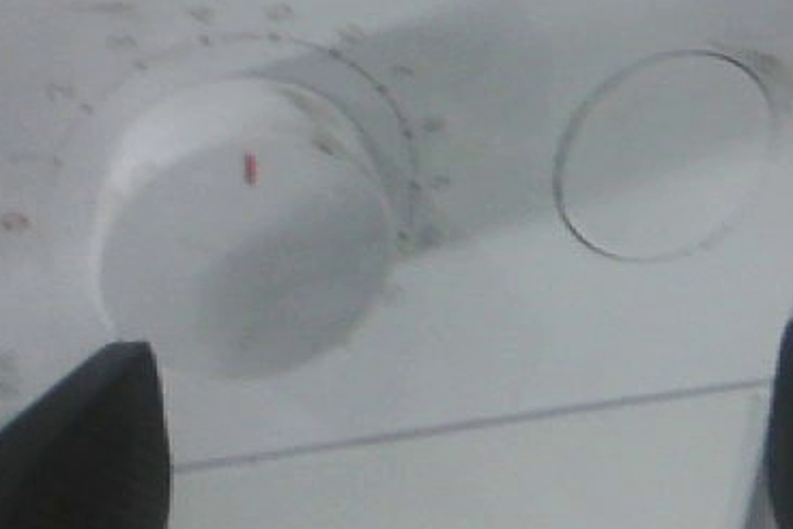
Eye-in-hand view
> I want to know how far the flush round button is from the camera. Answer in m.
0.157 meters
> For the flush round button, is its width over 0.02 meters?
yes
